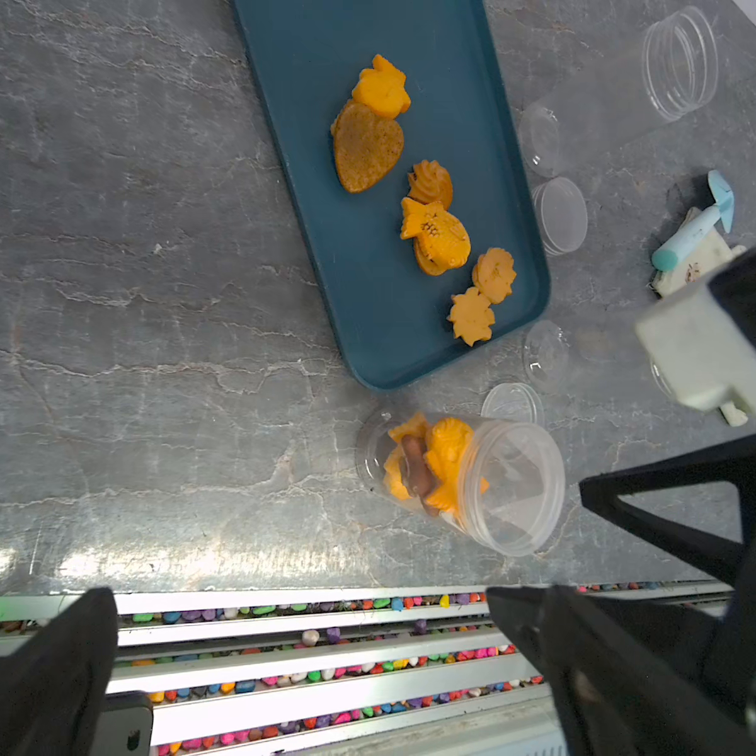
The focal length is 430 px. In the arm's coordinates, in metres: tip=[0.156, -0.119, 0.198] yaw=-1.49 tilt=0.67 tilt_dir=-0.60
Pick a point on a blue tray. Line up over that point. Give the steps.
Blue tray: pixel (310, 40)
Spot straight below the gripper: (184, 472)
Gap right in the picture ~ 0.080 m
Gap up in the picture ~ 0.272 m
Picture right, in the arm's axes = (cos(yaw), sin(yaw)) = (cos(-1.49), sin(-1.49)) = (0.081, -0.997)
Picture up, in the arm's axes = (-sin(yaw), cos(yaw)) = (0.997, 0.081)
Move = gap right * picture right + gap up * picture up = 0.080 * (0.081, -0.997) + 0.272 * (0.997, 0.081) = (0.278, -0.058) m
Target = tip + move = (0.156, -0.119) + (0.278, -0.058) = (0.434, -0.177) m
Distance to move = sqrt(0.278**2 + (-0.058)**2) = 0.284 m
Already lined up (within 0.02 m)? 0.284 >= 0.02, so no
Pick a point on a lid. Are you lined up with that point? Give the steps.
Lid: pixel (562, 216)
Spot straight below the gripper: (184, 472)
Gap right in the picture ~ 0.332 m
Gap up in the picture ~ 0.194 m
Picture right, in the arm's axes = (cos(yaw), sin(yaw)) = (cos(-1.49), sin(-1.49)) = (0.081, -0.997)
Picture up, in the arm's axes = (-sin(yaw), cos(yaw)) = (0.997, 0.081)
Move = gap right * picture right + gap up * picture up = 0.332 * (0.081, -0.997) + 0.194 * (0.997, 0.081) = (0.220, -0.315) m
Target = tip + move = (0.156, -0.119) + (0.220, -0.315) = (0.376, -0.434) m
Distance to move = sqrt(0.220**2 + (-0.315)**2) = 0.384 m
Lined up (within 0.02 m)? 0.384 >= 0.02, so no
